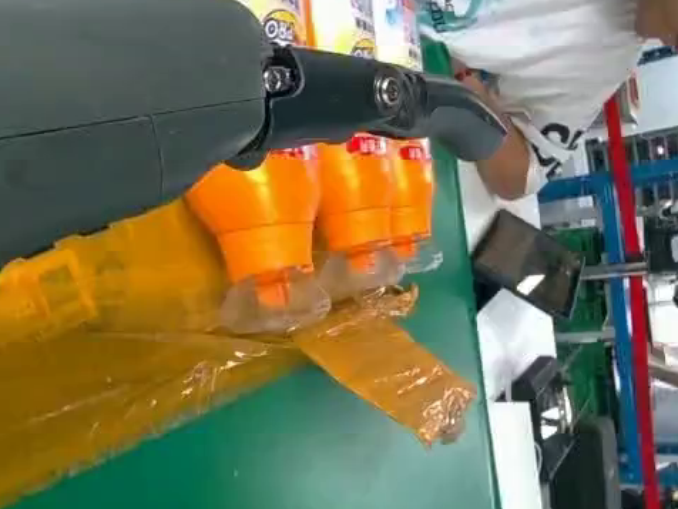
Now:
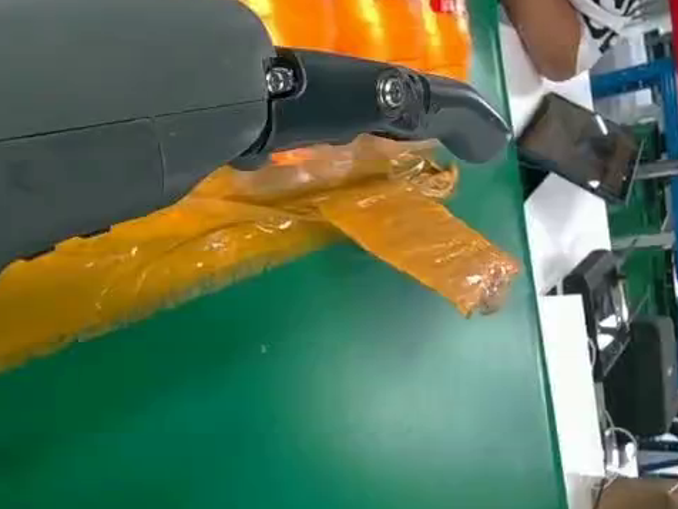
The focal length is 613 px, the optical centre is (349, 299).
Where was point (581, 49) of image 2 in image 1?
[530, 174]
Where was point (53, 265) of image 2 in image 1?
[51, 406]
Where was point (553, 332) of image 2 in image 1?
[502, 438]
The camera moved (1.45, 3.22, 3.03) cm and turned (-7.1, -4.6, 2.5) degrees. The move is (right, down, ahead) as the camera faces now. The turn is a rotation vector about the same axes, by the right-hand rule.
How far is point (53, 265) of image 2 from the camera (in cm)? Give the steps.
Same point in image 1: (51, 406)
Lens distortion: small
Without the rotation = (51, 406) rotated by (7.1, 4.6, -2.5) degrees = (117, 338)
Shift in y = 338 - 265 = 73 px
Pixels from centre = 338 - 299 = 39 px
Depth = (focal length × move down - pixels from centre × move ahead) / shift = (613 × 3.22 - 39 × 3.03) / 73 = (1973.86 - 118.17) / 73 = 1855.69 / 73 = 25.4 cm
